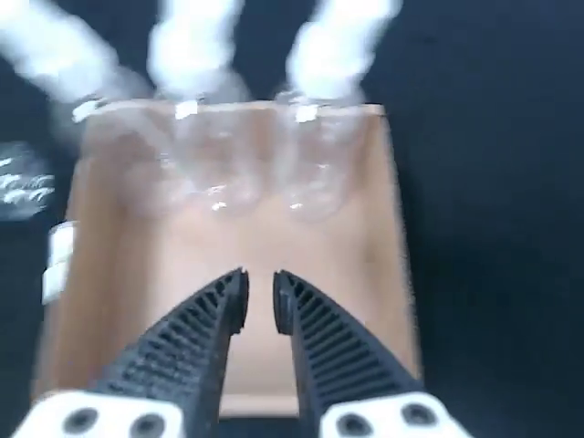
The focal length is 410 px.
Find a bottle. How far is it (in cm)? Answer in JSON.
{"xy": [193, 75], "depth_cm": 14.4}
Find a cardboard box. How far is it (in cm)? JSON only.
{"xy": [137, 264], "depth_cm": 23.3}
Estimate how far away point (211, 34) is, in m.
0.135
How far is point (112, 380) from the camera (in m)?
0.083
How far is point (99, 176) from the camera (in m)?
0.216
